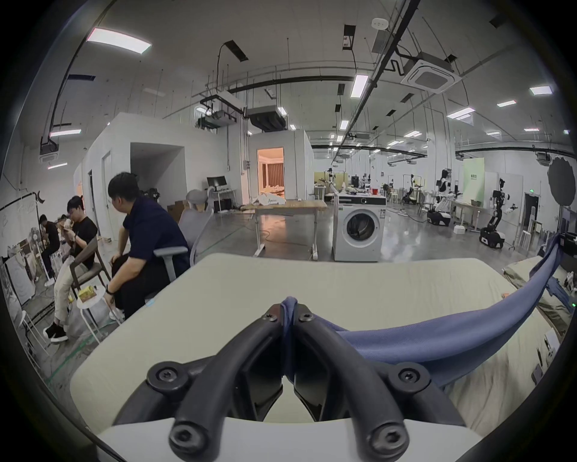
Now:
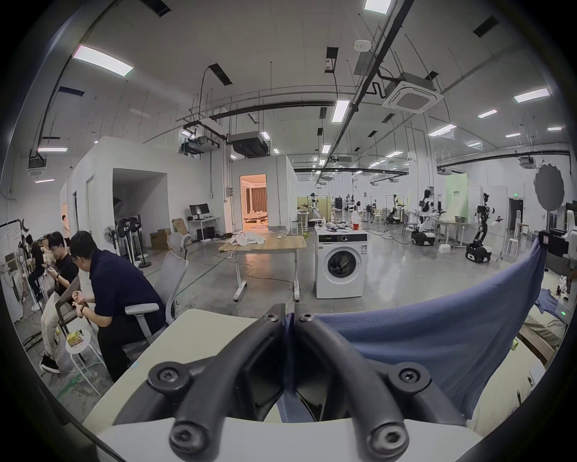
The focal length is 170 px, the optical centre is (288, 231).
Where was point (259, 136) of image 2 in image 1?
[277, 110]
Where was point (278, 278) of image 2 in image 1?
[296, 242]
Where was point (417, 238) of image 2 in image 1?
[433, 217]
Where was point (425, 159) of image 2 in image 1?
[444, 141]
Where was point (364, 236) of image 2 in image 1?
[383, 201]
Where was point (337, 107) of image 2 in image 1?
[355, 82]
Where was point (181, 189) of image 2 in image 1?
[198, 162]
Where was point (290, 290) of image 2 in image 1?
[308, 252]
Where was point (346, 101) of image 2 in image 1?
[365, 76]
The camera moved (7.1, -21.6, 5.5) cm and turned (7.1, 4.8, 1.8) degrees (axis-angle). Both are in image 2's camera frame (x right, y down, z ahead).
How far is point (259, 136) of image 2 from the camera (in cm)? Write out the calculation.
Match in image 1: (277, 110)
Lens distortion: too large to triangulate
Estimated depth ≈ 507.2 cm
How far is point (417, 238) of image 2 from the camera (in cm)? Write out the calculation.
Match in image 1: (433, 217)
Lens distortion: too large to triangulate
Estimated depth ≈ 379.3 cm
